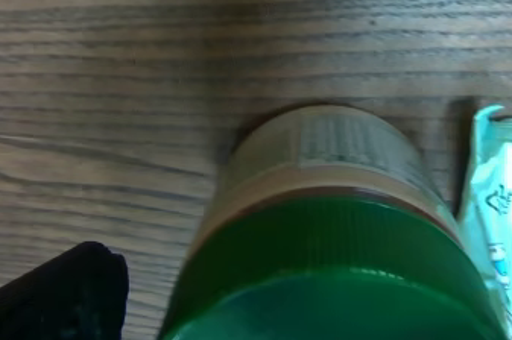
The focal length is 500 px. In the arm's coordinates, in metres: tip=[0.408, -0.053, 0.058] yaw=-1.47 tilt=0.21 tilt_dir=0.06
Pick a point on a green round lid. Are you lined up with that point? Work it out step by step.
Green round lid: at (330, 284)
Spot straight below the gripper: (321, 272)
Gap right in the picture ~ 0.001 m
Gap up in the picture ~ 0.012 m (as if seen from straight overhead; perspective puts the point's pixel below the landing spot)
Picture right, in the arm's axes = (cos(yaw), sin(yaw)) = (cos(-1.47), sin(-1.47)) = (0.101, -0.995)
Picture up, in the arm's axes = (-sin(yaw), cos(yaw)) = (0.995, 0.101)
Move = gap right * picture right + gap up * picture up = 0.001 * (0.101, -0.995) + 0.012 * (0.995, 0.101) = (0.012, 0.000) m
Target = tip + move = (0.408, -0.053) + (0.012, 0.000) = (0.420, -0.053) m
Length of the move = sqrt(0.012**2 + 0.000**2) = 0.012 m
Lined up (within 0.02 m)? 0.012 < 0.02, so yes
